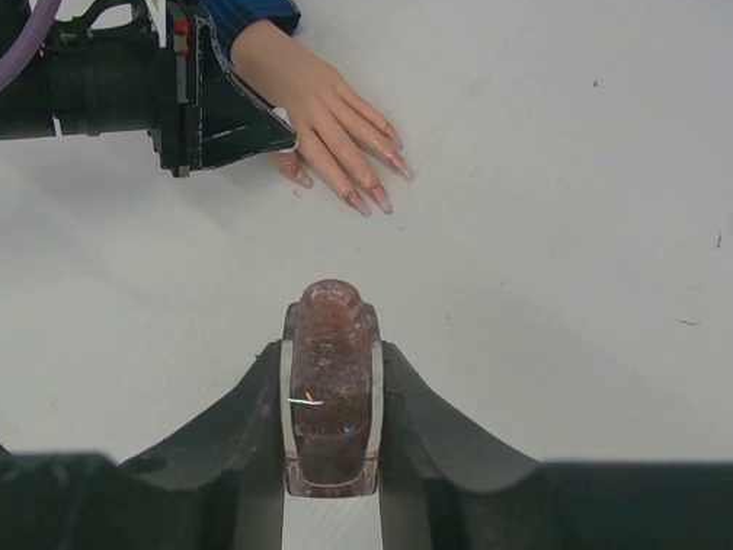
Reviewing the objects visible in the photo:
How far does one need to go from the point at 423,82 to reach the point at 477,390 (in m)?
0.258

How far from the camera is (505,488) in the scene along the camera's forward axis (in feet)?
0.136

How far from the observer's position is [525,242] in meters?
0.417

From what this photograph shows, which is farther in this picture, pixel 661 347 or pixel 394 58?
pixel 394 58

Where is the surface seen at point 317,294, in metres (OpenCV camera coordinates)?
(-0.011, 0.004, 0.125)

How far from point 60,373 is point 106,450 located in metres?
0.072

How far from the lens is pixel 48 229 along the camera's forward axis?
455 millimetres

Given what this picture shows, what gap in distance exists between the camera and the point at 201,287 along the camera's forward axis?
42.4 centimetres

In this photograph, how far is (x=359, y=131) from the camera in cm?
44.0

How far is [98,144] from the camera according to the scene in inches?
19.05

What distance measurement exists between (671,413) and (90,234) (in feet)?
1.450

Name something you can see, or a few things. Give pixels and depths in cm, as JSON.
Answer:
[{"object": "uncapped dark pink polish bottle", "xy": [335, 390], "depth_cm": 11.0}]

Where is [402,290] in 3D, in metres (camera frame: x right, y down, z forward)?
(0.025, 0.011, 0.411)

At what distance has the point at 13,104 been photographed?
0.291m

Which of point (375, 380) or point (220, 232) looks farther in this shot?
point (220, 232)

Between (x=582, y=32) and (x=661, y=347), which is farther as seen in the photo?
(x=582, y=32)

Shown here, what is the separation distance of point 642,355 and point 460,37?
29.8 centimetres

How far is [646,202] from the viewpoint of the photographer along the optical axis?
421mm
